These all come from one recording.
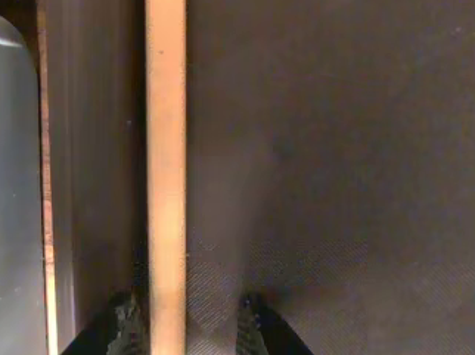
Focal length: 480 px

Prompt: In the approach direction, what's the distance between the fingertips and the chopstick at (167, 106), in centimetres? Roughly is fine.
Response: 2

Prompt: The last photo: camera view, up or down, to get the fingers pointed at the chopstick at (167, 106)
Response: up

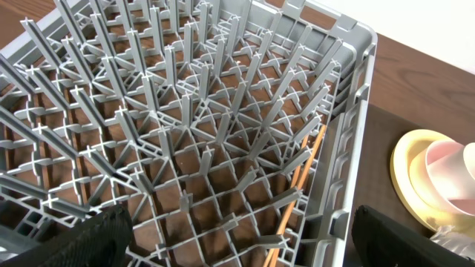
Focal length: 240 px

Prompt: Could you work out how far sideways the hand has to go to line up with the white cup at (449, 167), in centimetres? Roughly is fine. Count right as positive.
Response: 30

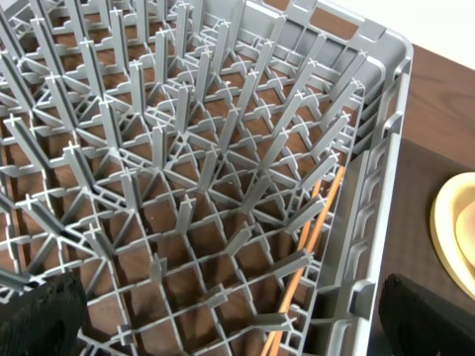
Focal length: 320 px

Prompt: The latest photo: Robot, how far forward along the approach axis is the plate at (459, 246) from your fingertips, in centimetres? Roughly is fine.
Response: 24

